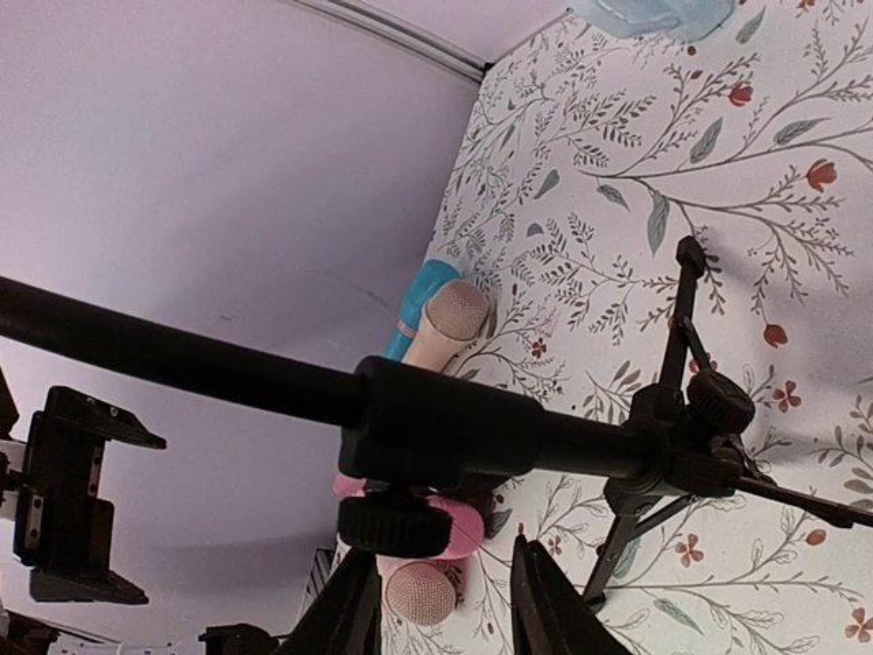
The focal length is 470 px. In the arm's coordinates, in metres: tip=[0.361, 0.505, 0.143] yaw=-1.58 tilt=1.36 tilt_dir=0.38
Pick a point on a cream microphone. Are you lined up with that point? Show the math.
Cream microphone: at (453, 317)
Spot straight below the gripper: (734, 554)
Error right in the image ≈ -0.137 m
Error up in the image ≈ 0.209 m
Image right, in the arm's axes = (cos(yaw), sin(yaw)) = (cos(-1.58), sin(-1.58)) = (-0.009, -1.000)
Image up, in the arm's axes = (-sin(yaw), cos(yaw)) = (1.000, -0.009)
Move = error right × image right + error up × image up = -0.137 × (-0.009, -1.000) + 0.209 × (1.000, -0.009) = (0.210, 0.135) m
New position = tip + move = (0.361, 0.505) + (0.210, 0.135) = (0.571, 0.640) m
Length of the move = √(0.210² + 0.135²) = 0.250 m
Lined up (within 0.02 m)? 0.250 ≥ 0.02, so no
